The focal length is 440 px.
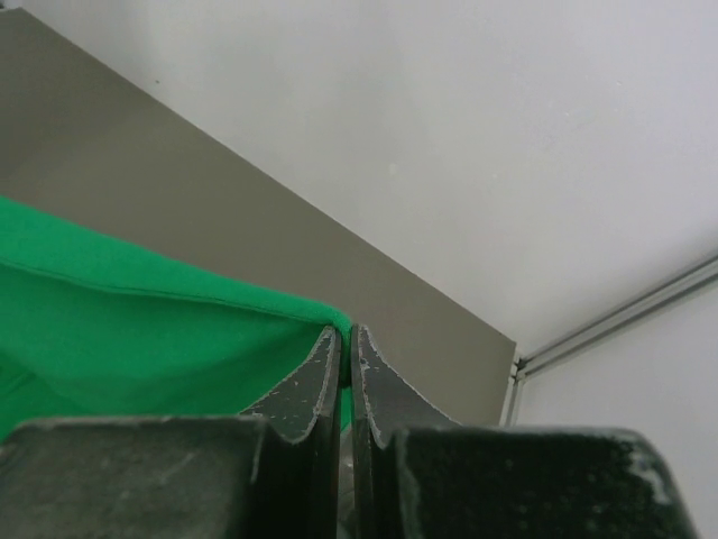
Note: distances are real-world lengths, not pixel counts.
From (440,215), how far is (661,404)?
1.304 ft

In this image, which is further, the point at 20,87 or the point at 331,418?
the point at 20,87

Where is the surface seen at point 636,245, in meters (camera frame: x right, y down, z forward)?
(0.394, -0.040, 0.617)

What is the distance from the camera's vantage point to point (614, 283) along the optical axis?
0.671 meters

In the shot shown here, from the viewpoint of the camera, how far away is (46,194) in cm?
62.1

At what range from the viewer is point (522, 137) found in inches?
23.00

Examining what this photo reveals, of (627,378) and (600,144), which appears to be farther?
(627,378)

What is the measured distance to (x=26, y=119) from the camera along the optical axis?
67.1cm

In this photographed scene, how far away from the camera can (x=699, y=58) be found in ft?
1.507

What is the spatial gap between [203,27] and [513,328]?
2.391 feet

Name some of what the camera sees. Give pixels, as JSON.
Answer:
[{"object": "cloth", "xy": [135, 338]}]

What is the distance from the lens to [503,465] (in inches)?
1.26

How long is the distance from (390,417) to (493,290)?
74.3 cm

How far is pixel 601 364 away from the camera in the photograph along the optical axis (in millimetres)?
675

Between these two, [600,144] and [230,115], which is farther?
[230,115]

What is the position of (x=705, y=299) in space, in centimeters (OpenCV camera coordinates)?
(45.3, 3.4, 56.9)

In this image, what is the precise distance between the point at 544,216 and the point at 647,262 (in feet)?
0.521

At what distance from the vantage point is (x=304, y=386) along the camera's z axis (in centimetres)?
9.1
